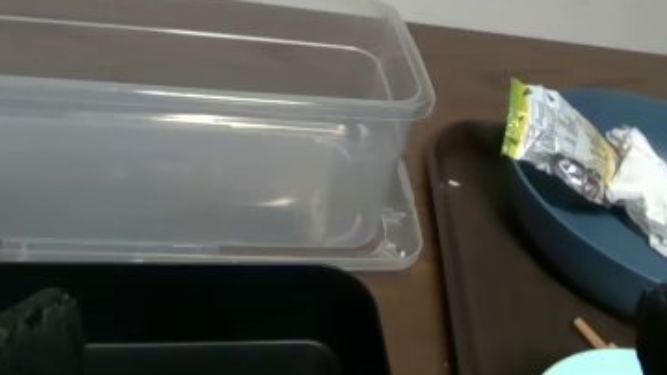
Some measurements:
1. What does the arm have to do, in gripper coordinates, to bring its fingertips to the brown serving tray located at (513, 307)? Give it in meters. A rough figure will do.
right by 0.08 m, then down by 0.16 m, then forward by 0.17 m
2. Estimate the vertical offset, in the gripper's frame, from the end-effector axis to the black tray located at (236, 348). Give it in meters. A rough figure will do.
down by 0.14 m
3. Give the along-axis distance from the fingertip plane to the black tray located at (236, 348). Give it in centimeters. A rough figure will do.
12 cm
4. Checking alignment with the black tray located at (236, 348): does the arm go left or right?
left
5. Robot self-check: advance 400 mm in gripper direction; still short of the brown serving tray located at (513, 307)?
nope
